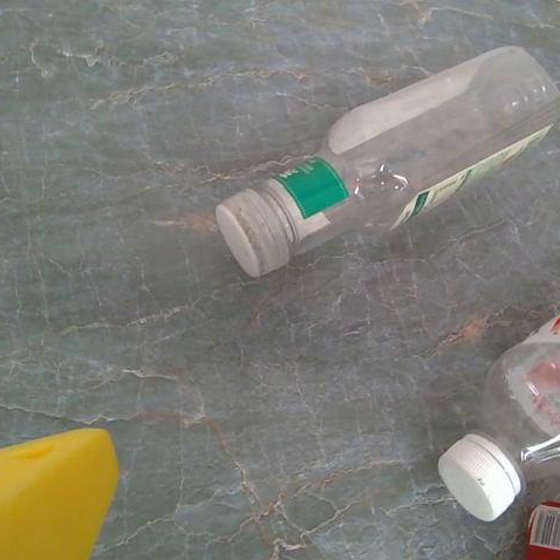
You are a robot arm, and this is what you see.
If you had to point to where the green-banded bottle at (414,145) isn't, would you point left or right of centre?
Left
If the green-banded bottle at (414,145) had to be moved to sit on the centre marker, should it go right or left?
Left
